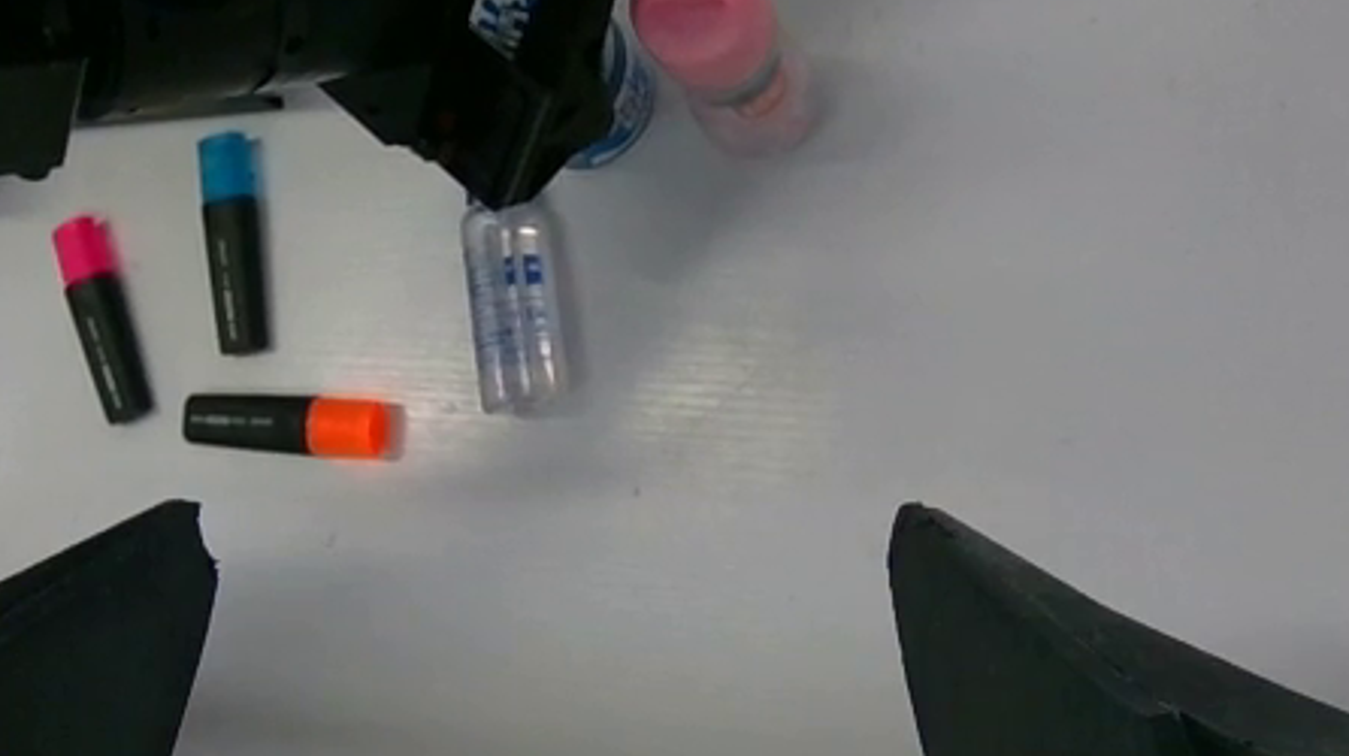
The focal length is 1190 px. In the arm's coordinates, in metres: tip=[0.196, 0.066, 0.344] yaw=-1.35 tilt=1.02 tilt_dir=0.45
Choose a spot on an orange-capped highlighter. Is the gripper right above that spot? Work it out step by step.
Orange-capped highlighter: at (267, 424)
Where the gripper would land: (883, 518)
Gap right in the image ≈ -0.269 m
Gap up in the image ≈ 0.040 m
Image right, in the arm's axes = (cos(yaw), sin(yaw)) = (cos(-1.35), sin(-1.35)) = (0.219, -0.976)
Image up, in the arm's axes = (-sin(yaw), cos(yaw)) = (0.976, 0.219)
Move = gap right × image right + gap up × image up = -0.269 × (0.219, -0.976) + 0.040 × (0.976, 0.219) = (-0.020, 0.271) m
Target = tip + move = (0.196, 0.066) + (-0.020, 0.271) = (0.176, 0.337) m
Distance to move = √((-0.020)² + 0.271²) = 0.272 m
Lined up (within 0.02 m)? 0.272 ≥ 0.02, so no
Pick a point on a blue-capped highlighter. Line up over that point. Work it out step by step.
Blue-capped highlighter: at (234, 219)
Where the gripper would land: (883, 518)
Gap right in the image ≈ -0.291 m
Gap up in the image ≈ 0.136 m
Image right, in the arm's axes = (cos(yaw), sin(yaw)) = (cos(-1.35), sin(-1.35)) = (0.219, -0.976)
Image up, in the arm's axes = (-sin(yaw), cos(yaw)) = (0.976, 0.219)
Move = gap right × image right + gap up × image up = -0.291 × (0.219, -0.976) + 0.136 × (0.976, 0.219) = (0.069, 0.314) m
Target = tip + move = (0.196, 0.066) + (0.069, 0.314) = (0.265, 0.380) m
Distance to move = √(0.069² + 0.314²) = 0.321 m
Lined up before moving (within 0.02 m)? 0.321 ≥ 0.02, so no
